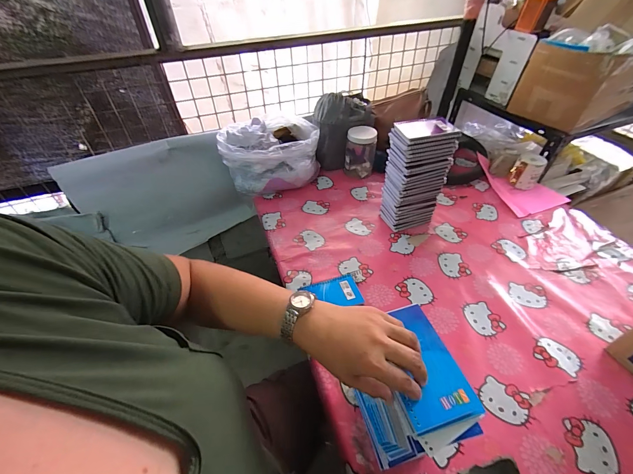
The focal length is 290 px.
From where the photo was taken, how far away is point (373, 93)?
1.136 meters

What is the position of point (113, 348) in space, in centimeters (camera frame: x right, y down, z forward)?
(-15.7, 8.6, 22.6)

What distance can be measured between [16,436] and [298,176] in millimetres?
854

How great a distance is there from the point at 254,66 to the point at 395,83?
1.826 feet

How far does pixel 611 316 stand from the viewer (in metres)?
0.644

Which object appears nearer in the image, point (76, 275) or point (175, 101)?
point (76, 275)

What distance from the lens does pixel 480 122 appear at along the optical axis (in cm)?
145.6

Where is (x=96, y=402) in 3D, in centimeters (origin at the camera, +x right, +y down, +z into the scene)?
(-14.7, 11.0, 19.4)

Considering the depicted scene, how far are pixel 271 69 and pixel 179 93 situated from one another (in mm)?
295

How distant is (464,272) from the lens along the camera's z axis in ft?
2.408

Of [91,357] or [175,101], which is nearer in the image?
[91,357]

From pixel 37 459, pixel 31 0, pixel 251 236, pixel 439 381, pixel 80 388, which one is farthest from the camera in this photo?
pixel 251 236

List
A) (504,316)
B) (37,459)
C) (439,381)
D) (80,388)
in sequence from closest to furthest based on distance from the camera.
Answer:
(37,459) < (80,388) < (439,381) < (504,316)

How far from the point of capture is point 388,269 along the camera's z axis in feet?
2.458

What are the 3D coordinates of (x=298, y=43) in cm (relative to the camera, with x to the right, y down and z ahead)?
(-5.6, -60.2, 90.5)

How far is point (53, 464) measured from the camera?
0.540 feet

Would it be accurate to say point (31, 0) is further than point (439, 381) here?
Yes

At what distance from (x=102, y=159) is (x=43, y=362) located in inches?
35.86

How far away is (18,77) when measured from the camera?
71.1cm

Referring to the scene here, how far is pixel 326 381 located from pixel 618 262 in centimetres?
80.3

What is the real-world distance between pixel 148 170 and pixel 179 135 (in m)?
0.159

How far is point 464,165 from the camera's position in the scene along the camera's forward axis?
1.074 metres

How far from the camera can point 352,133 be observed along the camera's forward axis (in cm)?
97.0
